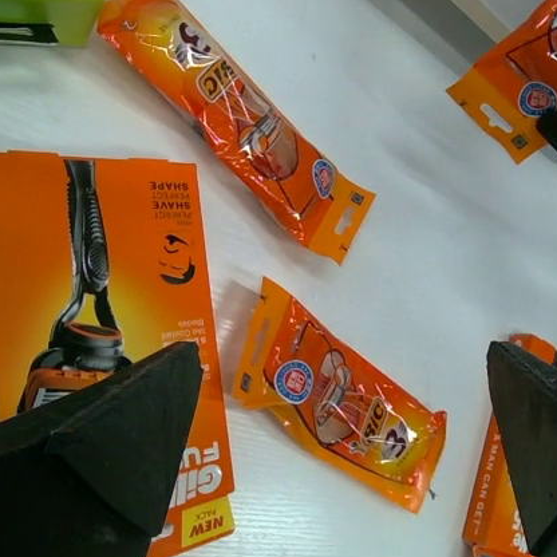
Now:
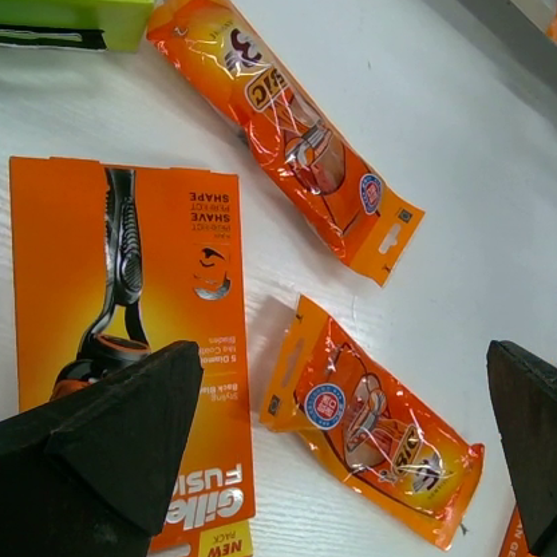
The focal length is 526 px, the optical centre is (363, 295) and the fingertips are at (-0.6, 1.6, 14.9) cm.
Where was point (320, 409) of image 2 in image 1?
[290, 384]
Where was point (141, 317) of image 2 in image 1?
[110, 305]
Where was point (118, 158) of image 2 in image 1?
[76, 150]
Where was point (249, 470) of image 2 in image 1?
[226, 447]
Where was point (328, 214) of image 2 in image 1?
[285, 199]
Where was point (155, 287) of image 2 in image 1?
[122, 274]
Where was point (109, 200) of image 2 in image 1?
[70, 191]
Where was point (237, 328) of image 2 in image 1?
[205, 311]
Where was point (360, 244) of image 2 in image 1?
[317, 226]
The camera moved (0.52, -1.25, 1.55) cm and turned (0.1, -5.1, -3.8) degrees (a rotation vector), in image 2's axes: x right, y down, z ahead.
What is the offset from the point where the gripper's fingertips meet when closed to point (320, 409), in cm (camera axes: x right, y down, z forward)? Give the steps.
Match in image 1: (290, 384)
Lens distortion: small
Without the rotation = (290, 384) rotated by (-0.1, 5.1, 3.8) degrees = (332, 381)
Shift in y = 381 - 409 = -28 px
Pixels from centre = 381 - 295 = 86 px
Depth = (focal length * move down - pixels from centre * move ahead) / shift = (526 * (-1.25) - 86 * 1.55) / (-28) = (-657.5 - 133.3) / (-28) = -790.8 / (-28) = 28.2 cm
Right of the camera = (x - centre x) * depth / focal length = (320 - 363) * 28.2 / 526 = -2.3 cm
Down from the camera = (y - centre y) * depth / focal length = (409 - 295) * 28.2 / 526 = 6.1 cm
From the fingertips = (right, down, depth) - fingertips = (-2.3, 6.1, 28.2) - (-0.6, 1.6, 14.9) = (-1.7, 4.5, 13.3) cm
Between the fingers? no
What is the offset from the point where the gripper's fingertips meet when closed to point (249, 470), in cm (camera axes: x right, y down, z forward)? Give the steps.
Match in image 1: (226, 447)
Lens distortion: small
Without the rotation = (226, 447) rotated by (-0.1, 5.1, 3.8) degrees = (265, 437)
Shift in y = 437 - 470 = -33 px
Pixels from centre = 437 - 295 = 142 px
Depth = (focal length * move down - pixels from centre * move ahead) / shift = (526 * (-1.25) - 142 * 1.55) / (-33) = (-657.5 - 220.1) / (-33) = -877.6 / (-33) = 26.6 cm
Right of the camera = (x - centre x) * depth / focal length = (249 - 363) * 26.6 / 526 = -5.8 cm
Down from the camera = (y - centre y) * depth / focal length = (470 - 295) * 26.6 / 526 = 8.8 cm
From the fingertips = (right, down, depth) - fingertips = (-5.8, 8.8, 26.6) - (-0.6, 1.6, 14.9) = (-5.2, 7.2, 11.7) cm
Between the fingers? no
